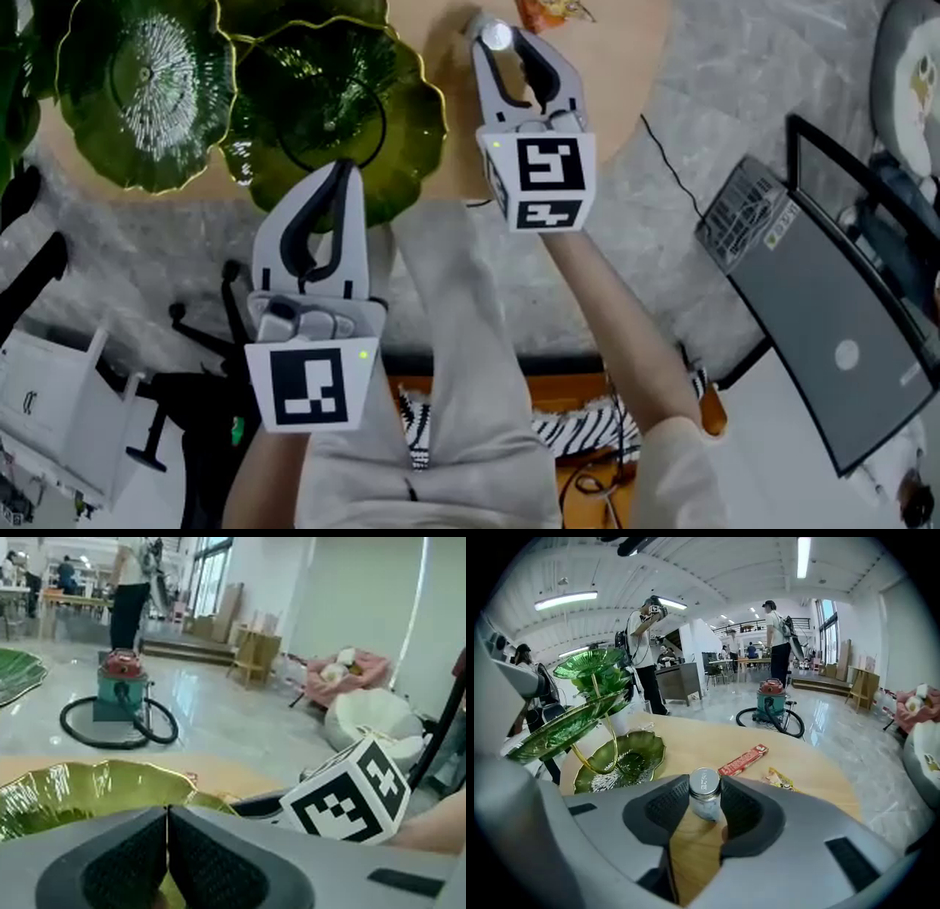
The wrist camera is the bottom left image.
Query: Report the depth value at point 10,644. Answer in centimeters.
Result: Maybe 194.8 centimeters.
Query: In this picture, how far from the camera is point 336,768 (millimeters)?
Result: It's about 170 millimeters away.
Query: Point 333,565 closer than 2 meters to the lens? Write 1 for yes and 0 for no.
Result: 0
